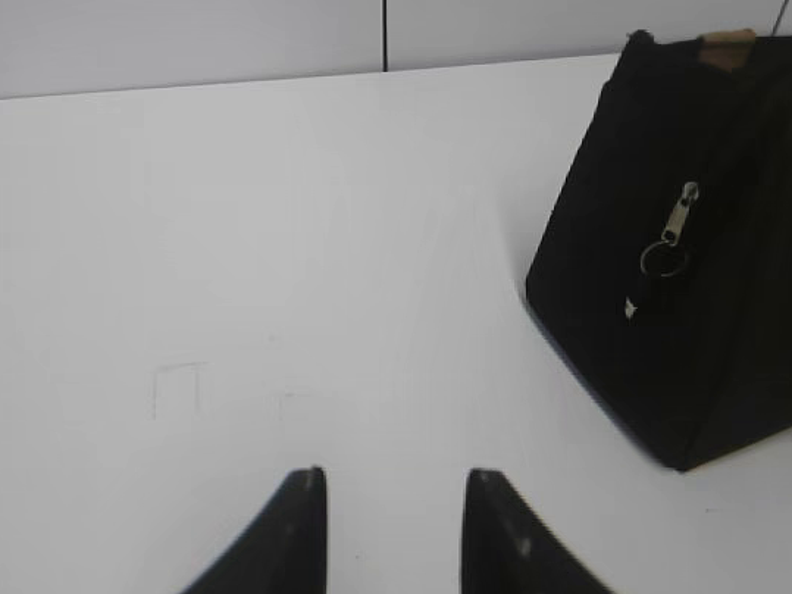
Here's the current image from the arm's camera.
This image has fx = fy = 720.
So if the arm pushes the gripper 400mm forward, do the fingertips end up past the bag located at <701, 275> or not? Yes
Which way — right or left — should the gripper move to line up with the zipper located at <676, 231>? Right
Would moving right or moving left take the gripper toward the bag located at <701, 275>? Right
